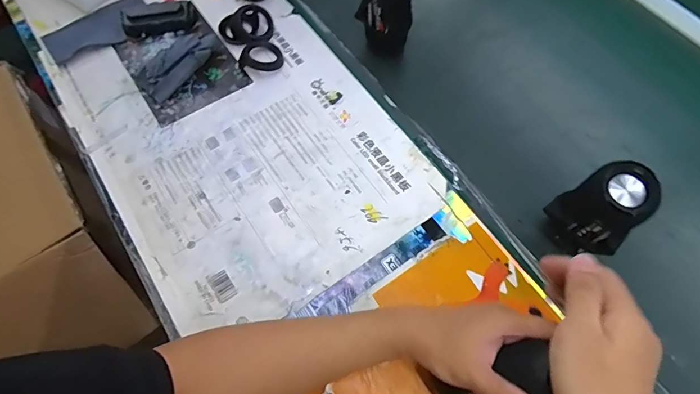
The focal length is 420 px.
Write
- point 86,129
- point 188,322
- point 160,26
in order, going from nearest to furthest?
point 188,322 < point 86,129 < point 160,26

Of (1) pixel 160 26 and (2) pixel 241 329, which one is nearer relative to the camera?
(2) pixel 241 329

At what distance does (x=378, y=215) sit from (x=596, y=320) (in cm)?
28.3

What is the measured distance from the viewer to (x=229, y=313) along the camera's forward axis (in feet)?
1.585

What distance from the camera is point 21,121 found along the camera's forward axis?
0.785 meters

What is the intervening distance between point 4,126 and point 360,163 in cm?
67.7

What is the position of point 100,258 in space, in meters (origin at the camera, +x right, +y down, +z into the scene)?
(-0.352, 0.086, 0.608)

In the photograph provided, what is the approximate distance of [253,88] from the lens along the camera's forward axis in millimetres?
619

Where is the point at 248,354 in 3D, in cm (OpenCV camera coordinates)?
(-9.3, 14.4, 39.0)

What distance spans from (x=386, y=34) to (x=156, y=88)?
0.343 metres

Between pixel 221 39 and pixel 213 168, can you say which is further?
pixel 221 39

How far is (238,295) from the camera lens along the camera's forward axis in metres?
0.491

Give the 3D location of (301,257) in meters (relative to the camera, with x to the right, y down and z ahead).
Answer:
(-0.058, 0.073, 0.510)

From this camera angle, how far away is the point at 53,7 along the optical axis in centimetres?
69.5

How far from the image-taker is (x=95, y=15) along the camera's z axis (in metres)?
0.673

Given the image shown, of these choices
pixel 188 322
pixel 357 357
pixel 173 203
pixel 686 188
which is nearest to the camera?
pixel 357 357

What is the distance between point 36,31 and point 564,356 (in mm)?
871

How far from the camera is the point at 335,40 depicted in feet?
2.129

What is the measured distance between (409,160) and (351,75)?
0.168 meters

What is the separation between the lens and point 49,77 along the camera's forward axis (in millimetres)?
636

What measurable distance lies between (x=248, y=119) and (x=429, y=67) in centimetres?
35.7

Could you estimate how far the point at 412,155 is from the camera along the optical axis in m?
0.565

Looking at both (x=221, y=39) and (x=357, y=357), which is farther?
(x=221, y=39)
